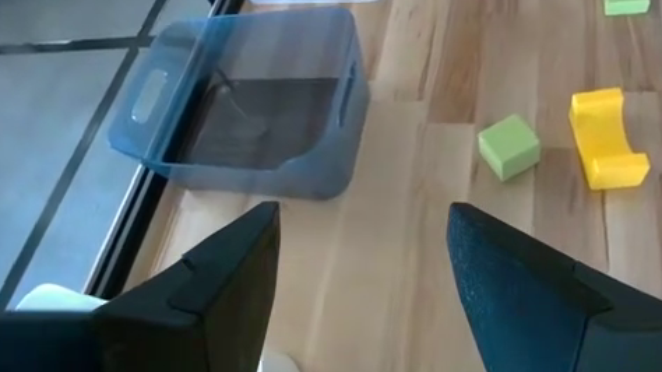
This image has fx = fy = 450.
Operator: If an outpainting tool extended the scene outward past the yellow arch, away from the green block at (x=509, y=140), which border would grow, left or right?
Robot: right
Operator: Sweeping your eyes across this photo in one direction, from which side, left or right, should you start so that the yellow arch is seen before the green block at (x=509, y=140)?
Robot: right
